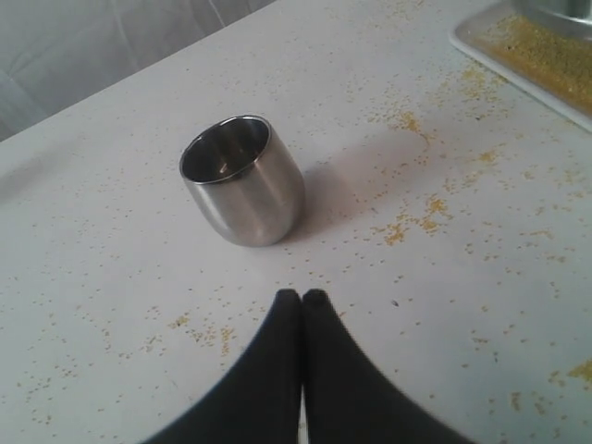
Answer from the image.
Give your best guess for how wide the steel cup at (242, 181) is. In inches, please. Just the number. 2.8
